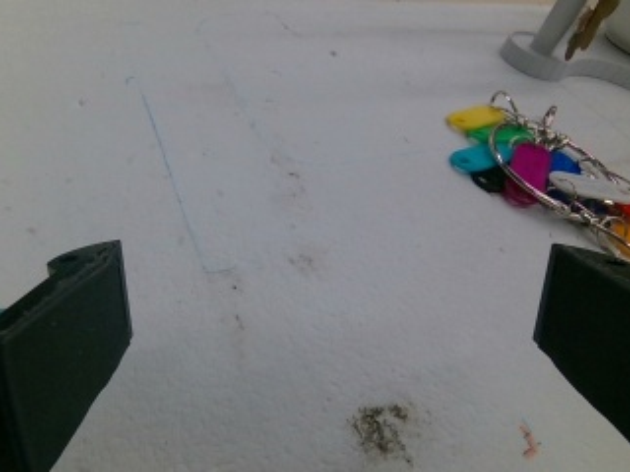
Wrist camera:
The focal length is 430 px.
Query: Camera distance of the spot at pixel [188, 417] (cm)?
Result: 13.9 cm
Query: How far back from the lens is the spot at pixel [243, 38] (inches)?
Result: 12.1 in
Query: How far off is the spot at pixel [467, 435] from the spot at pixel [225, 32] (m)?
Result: 0.293 m
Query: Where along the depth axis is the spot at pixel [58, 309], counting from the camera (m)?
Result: 0.062 m
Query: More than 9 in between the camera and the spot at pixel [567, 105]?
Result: yes
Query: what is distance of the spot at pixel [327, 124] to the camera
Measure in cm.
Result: 26.1 cm
